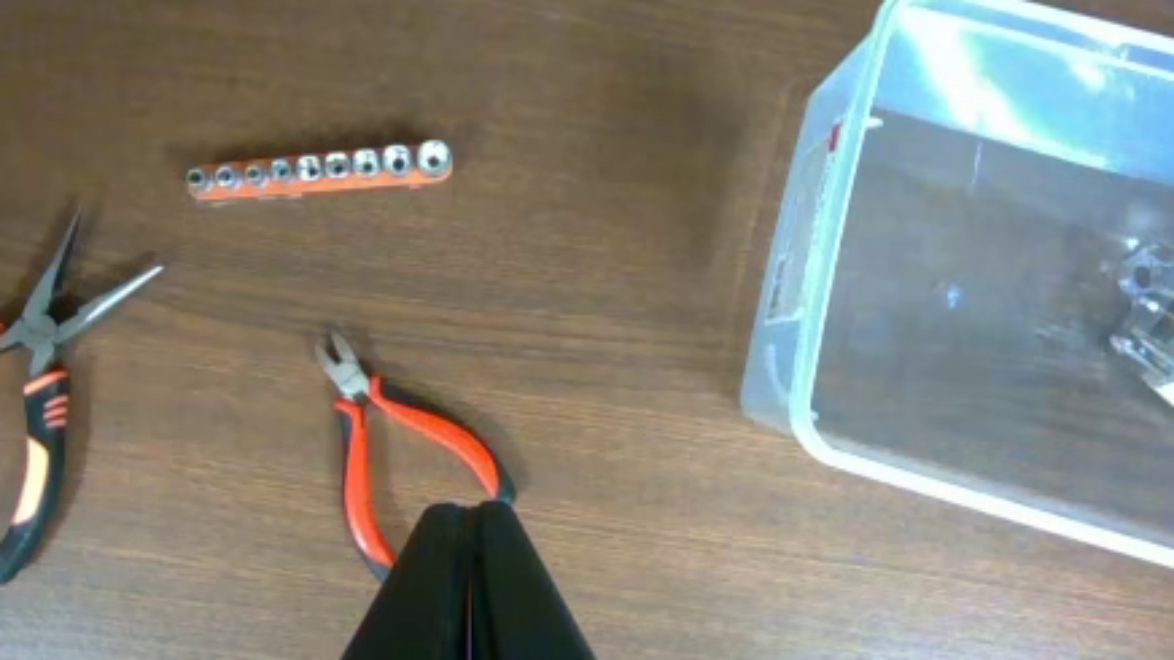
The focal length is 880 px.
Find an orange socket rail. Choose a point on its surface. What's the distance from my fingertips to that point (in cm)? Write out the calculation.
Where the fingertips would meet: pixel (468, 547), depth ~ 9.5 cm
Orange socket rail: pixel (340, 171), depth ~ 40.3 cm
Forward = object depth - fingertip depth = 40.3 - 9.5 = 30.8 cm
Right of the fingertips ~ -6.2 cm
Down from the fingertips ~ -6.4 cm
Total distance = sqrt(forward**2 + right**2 + down**2) = sqrt(30.8**2 + (-6.2)**2 + (-6.4)**2) = 32.1 cm
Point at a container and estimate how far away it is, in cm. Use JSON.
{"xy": [1046, 340], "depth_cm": 40.5}
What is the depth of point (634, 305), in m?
0.405
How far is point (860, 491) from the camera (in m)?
0.394
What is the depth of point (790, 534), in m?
0.390
